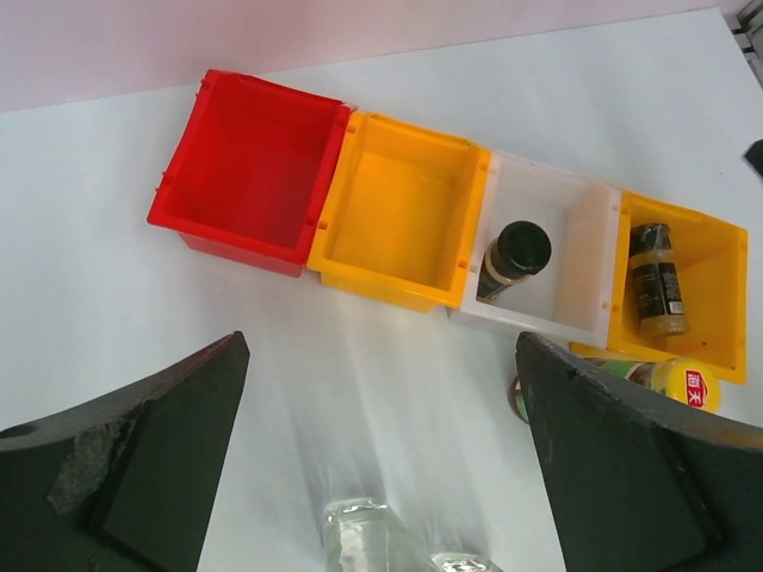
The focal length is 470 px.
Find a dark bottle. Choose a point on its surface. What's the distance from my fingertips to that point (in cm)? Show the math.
Where the fingertips would meet: pixel (379, 345), depth: about 14.9 cm
Dark bottle: pixel (518, 255), depth: about 33.7 cm
Forward = object depth - fingertip depth = 33.7 - 14.9 = 18.8 cm
Right of the fingertips: about 9.8 cm
Down from the fingertips: about -4.2 cm
Straight-line distance = sqrt(forward^2 + right^2 + down^2) = sqrt(18.8^2 + 9.8^2 + (-4.2)^2) = 21.6 cm
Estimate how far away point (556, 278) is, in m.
0.452
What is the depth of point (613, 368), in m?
0.292
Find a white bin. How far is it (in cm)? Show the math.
Location: (563, 303)
Edge pixels: (475, 235), (612, 273)
Size in the image = sqrt((612 - 475)^2 + (273 - 235)^2) = 142 px
Real size: about 11.9 cm
Distance = focal length * real size / size in the image = 470 * 11.9 / 142 = 39.4 cm
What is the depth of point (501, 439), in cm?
40.8
